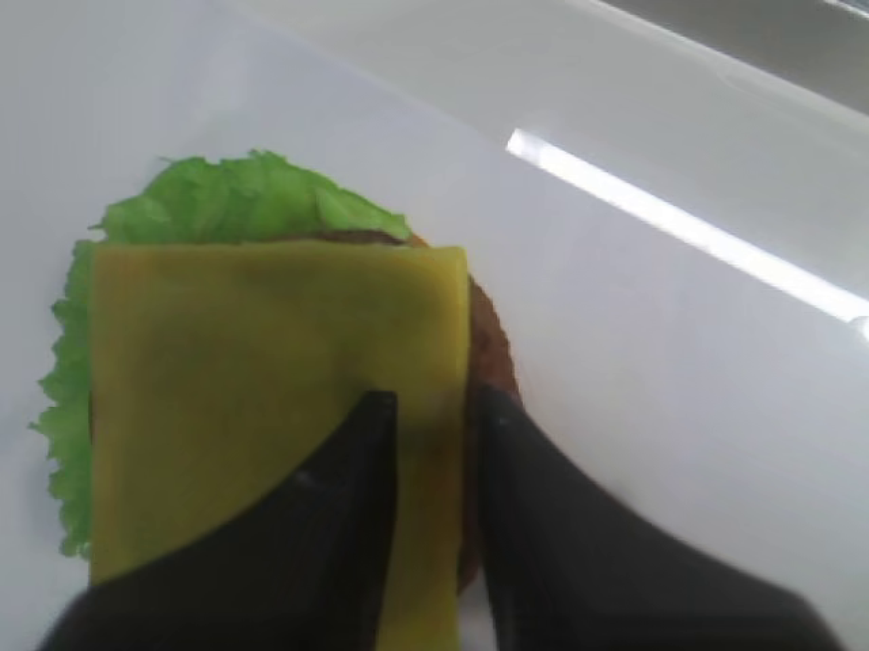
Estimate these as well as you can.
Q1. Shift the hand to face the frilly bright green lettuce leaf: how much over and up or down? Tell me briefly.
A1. 4.3 cm left and 4.0 cm up.

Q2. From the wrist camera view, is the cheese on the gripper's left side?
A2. yep

